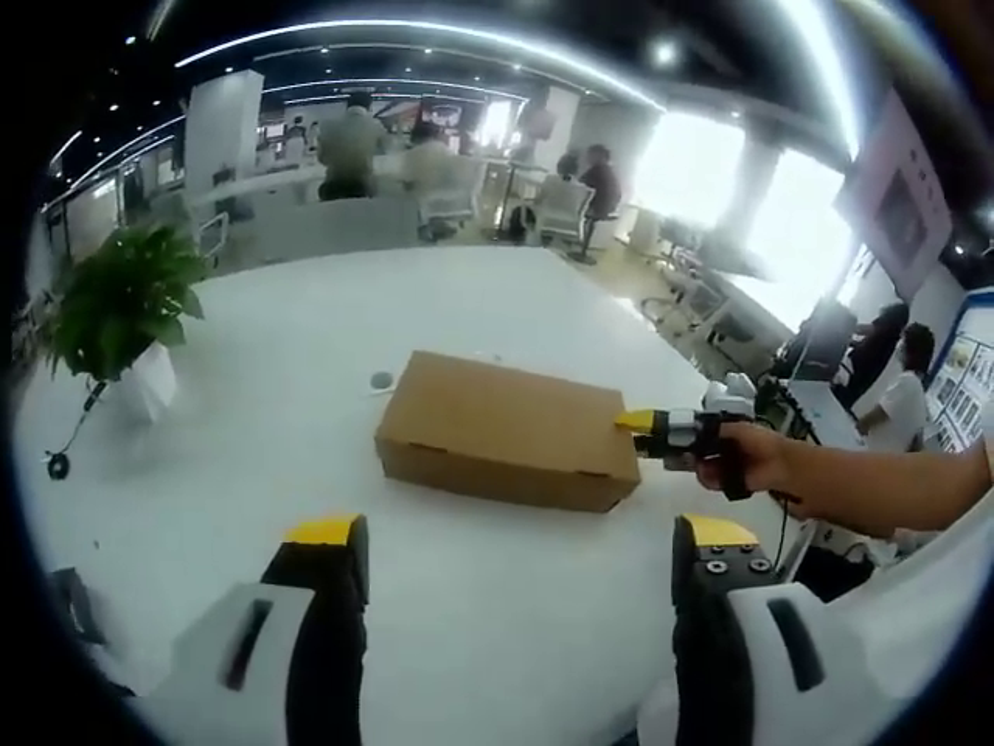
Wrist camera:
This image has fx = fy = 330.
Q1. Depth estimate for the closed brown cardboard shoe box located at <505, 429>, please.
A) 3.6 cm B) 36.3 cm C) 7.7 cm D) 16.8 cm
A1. B

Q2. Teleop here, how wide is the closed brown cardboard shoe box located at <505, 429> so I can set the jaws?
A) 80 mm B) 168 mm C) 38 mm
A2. B

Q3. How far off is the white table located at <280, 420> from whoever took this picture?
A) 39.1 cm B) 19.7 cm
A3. A

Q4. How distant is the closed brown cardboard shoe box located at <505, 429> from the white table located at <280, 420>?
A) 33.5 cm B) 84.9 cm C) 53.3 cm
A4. A

